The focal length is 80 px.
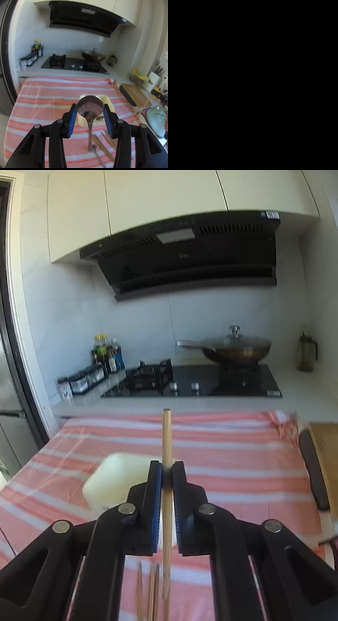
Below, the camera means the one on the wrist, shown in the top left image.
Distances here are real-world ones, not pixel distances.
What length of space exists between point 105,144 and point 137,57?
1001mm

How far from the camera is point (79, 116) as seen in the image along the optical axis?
38.1 cm

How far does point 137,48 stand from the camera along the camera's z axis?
2.431 ft

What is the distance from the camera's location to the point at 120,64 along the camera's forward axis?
1.064m

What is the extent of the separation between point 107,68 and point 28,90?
96.3cm

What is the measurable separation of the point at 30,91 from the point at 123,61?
3.733 feet

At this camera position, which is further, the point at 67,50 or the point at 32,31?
the point at 67,50

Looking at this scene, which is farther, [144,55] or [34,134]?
[144,55]

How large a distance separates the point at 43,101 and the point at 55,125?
1.506 feet

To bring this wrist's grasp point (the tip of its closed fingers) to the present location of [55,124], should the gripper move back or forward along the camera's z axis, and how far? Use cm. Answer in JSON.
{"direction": "back", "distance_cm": 6.1}

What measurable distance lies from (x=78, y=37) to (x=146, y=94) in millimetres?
1175

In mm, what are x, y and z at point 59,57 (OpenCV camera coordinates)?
(-298, -327, 911)

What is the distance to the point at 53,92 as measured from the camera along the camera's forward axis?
54.2cm

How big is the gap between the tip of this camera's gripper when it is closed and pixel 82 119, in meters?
0.245

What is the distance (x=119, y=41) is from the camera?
105.7 cm

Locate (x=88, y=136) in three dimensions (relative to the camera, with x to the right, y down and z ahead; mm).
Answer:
(17, 260, 333)

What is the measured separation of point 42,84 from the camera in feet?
1.912

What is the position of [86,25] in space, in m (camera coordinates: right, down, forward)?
(0.025, -0.767, 0.842)

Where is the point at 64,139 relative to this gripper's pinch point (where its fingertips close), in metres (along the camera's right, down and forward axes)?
(-0.104, 0.220, 0.168)

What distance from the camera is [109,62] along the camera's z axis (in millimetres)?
1224

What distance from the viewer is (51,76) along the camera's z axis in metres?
0.665

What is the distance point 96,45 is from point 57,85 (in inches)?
35.28

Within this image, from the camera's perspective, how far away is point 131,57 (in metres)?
0.851

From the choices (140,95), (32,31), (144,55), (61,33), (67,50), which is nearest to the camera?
(140,95)

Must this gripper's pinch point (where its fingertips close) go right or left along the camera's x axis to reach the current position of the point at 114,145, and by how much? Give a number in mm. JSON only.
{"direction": "right", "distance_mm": 141}

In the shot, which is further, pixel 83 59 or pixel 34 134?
pixel 83 59

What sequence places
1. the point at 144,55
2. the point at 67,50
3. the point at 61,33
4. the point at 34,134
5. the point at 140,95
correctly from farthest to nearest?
1. the point at 67,50
2. the point at 61,33
3. the point at 144,55
4. the point at 140,95
5. the point at 34,134
